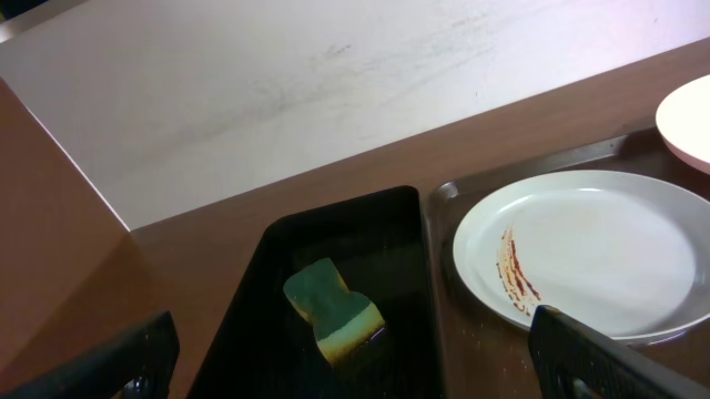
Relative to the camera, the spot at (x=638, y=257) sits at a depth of 27.0 cm.
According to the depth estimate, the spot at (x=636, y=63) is 54.2 cm from the camera.
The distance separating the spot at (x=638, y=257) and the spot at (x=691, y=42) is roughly 47.9 cm.
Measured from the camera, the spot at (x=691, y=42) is 53.3 cm away.
